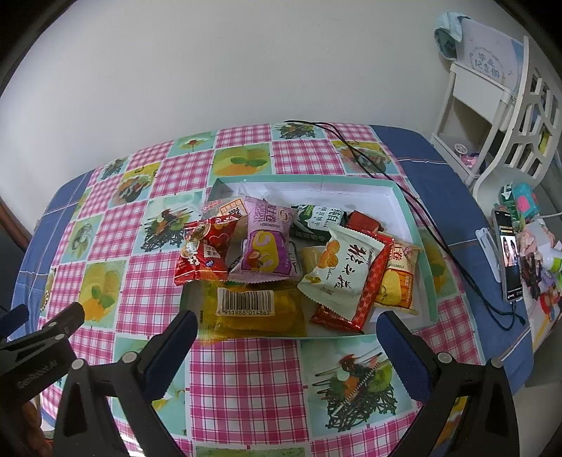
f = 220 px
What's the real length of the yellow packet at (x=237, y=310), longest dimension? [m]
0.092 m
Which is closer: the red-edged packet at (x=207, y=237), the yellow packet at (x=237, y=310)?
the yellow packet
